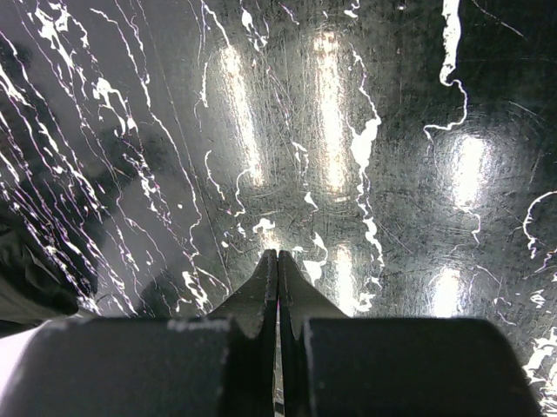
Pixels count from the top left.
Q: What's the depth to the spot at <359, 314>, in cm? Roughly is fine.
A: 26 cm.
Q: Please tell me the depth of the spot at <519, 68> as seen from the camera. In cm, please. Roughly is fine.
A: 13 cm.
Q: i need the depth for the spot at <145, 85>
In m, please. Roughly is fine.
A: 0.22 m.
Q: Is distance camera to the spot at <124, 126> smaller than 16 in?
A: Yep.
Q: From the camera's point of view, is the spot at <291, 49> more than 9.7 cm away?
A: Yep.
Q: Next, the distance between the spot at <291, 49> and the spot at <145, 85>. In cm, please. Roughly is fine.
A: 11 cm.
